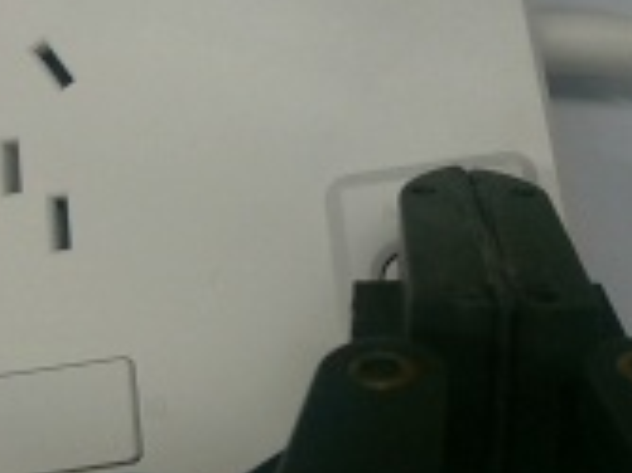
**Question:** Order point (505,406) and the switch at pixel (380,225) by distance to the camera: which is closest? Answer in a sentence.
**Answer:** Between point (505,406) and the switch at pixel (380,225), the one more in the foreground is point (505,406).

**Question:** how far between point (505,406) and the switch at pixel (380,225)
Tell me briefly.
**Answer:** Straight-line distance, point (505,406) to the switch at pixel (380,225): 40 millimetres.

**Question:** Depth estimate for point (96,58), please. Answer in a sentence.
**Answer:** From the lens, point (96,58) is about 121 millimetres away.

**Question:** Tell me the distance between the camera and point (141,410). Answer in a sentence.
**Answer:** The distance between the lens and point (141,410) is 112 millimetres.

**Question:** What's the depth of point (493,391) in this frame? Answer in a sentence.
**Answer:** In this image, the depth of point (493,391) is roughly 78 millimetres.

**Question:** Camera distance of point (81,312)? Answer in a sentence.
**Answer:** The estimated depth of point (81,312) from the camera is 116 millimetres.

